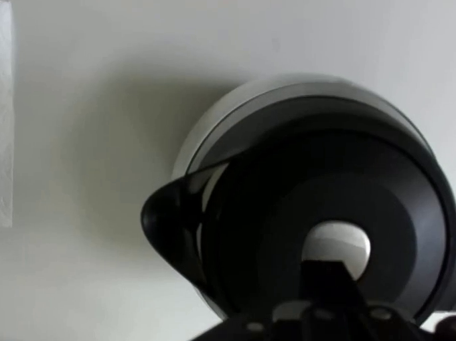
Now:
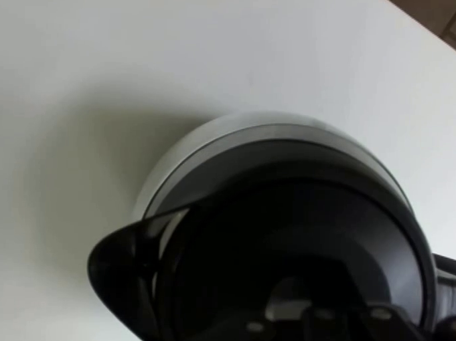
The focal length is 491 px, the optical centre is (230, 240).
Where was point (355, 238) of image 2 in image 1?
[382, 183]
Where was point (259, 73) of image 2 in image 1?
[284, 38]
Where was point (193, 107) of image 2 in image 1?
[222, 75]
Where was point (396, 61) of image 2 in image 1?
[420, 18]
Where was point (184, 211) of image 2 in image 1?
[224, 165]
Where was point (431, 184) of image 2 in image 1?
out of view
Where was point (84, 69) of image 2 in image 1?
[117, 43]
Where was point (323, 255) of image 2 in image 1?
[352, 199]
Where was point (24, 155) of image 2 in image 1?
[64, 129]
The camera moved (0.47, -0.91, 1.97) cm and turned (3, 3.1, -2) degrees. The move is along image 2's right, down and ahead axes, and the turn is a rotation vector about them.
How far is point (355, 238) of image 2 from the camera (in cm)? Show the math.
Match in image 1: (382, 183)
Lens distortion: small
Without the rotation = (382, 183) rotated by (-3, -3.1, 2) degrees = (354, 214)
Shift in y = 214 - 238 = -24 px
Pixels from centre = 214 - 240 = -26 px
Depth = (focal length * move down - pixels from centre * move ahead) / shift = (491 * (-0.91) - (-26) * 1.97) / (-24) = (-446.81 - (-51.22)) / (-24) = -395.59 / (-24) = 16.5 cm
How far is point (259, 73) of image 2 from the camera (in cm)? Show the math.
Match in image 1: (284, 38)
Lens distortion: small
Without the rotation = (284, 38) rotated by (-3, -3.1, 2) degrees = (263, 70)
Shift in x = 263 - 259 = 4 px, too small to triangulate
Depth by eye ≈ 36.9 cm
